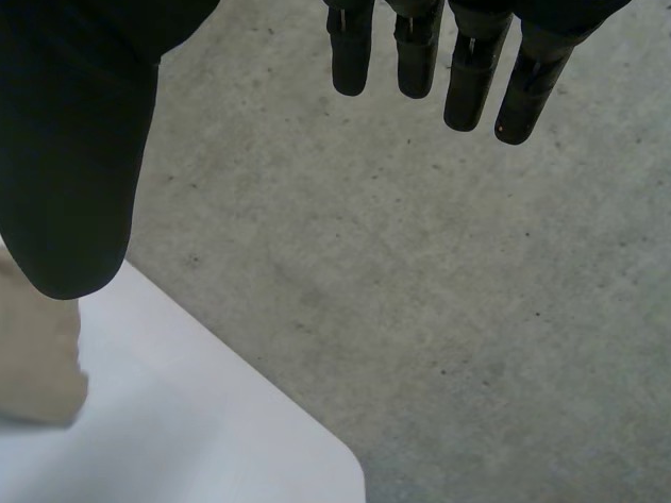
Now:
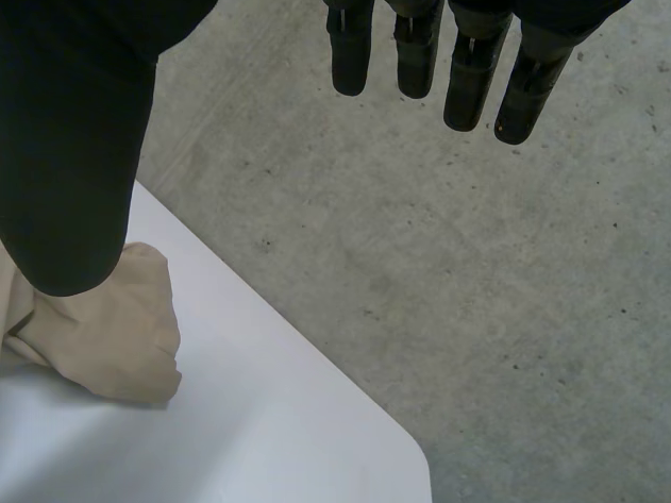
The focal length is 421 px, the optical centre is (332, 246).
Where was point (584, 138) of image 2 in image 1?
[497, 153]
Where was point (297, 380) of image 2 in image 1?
[226, 399]
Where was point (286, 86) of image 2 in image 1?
[210, 99]
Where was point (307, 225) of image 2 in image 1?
[236, 240]
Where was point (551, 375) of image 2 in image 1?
[476, 378]
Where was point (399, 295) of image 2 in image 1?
[330, 307]
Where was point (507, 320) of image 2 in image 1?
[434, 327]
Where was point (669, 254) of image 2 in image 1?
[574, 260]
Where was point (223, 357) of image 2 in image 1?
[144, 383]
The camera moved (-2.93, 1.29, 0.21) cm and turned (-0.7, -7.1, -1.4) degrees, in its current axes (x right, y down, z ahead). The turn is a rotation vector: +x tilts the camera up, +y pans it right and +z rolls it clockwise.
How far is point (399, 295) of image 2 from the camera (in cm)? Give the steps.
Same point in image 1: (330, 307)
Lens distortion: small
Corrected for the turn = (330, 307) rotated by (0.7, 7.1, 1.4) degrees = (381, 303)
Disparity in x = 381 - 399 = -18 px
Pixels from centre = 381 - 332 = 49 px
Depth = (focal length * move right - pixels from centre * move ahead) / disparity = (421 * (-2.93) - 49 * 0.21) / (-18) = (-1233.53 - 10.29) / (-18) = -1243.82 / (-18) = 69.1 cm
